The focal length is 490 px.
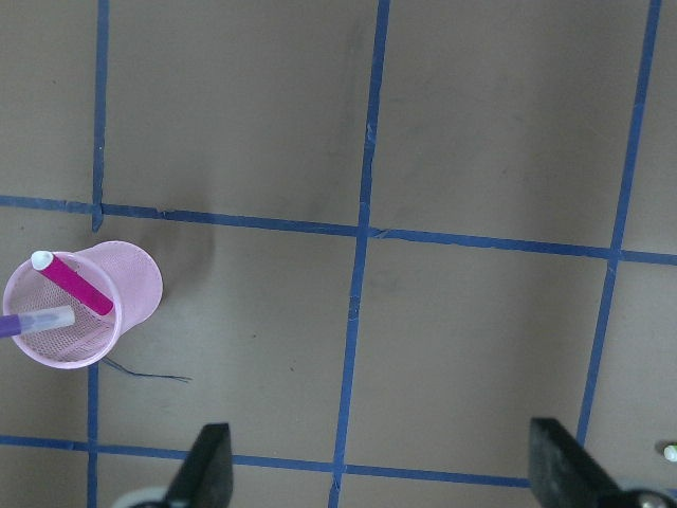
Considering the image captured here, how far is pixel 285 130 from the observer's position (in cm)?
44.5

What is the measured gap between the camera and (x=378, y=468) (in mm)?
496

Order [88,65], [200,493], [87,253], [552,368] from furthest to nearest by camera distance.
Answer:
[552,368] → [88,65] → [87,253] → [200,493]

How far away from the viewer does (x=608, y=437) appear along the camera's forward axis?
1.613 feet

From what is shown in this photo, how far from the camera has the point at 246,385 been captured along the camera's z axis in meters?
0.482

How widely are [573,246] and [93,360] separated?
42.5cm

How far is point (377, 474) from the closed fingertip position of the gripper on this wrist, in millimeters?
376

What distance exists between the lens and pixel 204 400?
48.4 centimetres

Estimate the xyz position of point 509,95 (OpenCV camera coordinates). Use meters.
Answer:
(0.151, -0.142, 0.441)

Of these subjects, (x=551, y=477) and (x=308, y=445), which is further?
(x=308, y=445)

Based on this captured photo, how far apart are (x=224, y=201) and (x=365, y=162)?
0.134m

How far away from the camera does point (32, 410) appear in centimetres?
48.5

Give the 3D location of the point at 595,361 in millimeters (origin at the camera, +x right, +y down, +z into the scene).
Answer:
(248, 105, 480)

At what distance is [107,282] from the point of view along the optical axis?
36.4cm

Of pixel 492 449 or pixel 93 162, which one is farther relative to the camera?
pixel 492 449

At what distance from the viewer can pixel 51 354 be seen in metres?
0.383

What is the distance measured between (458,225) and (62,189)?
14.45 inches

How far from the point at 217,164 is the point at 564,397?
40.3cm

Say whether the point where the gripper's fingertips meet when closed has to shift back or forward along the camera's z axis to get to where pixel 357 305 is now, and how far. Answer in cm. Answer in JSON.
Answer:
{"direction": "forward", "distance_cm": 31.0}

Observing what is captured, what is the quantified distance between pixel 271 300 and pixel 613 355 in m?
0.336

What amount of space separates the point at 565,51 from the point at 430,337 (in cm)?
28.6

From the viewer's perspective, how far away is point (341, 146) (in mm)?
447

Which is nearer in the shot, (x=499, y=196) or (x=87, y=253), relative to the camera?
(x=87, y=253)

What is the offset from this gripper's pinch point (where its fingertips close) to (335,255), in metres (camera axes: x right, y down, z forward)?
(-0.016, -0.056, 0.302)

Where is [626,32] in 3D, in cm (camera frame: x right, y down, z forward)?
(25.3, -19.6, 43.3)

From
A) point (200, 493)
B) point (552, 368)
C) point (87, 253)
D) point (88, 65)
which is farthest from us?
point (552, 368)

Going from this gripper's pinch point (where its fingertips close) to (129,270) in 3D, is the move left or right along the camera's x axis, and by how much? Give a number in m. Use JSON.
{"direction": "left", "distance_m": 0.185}
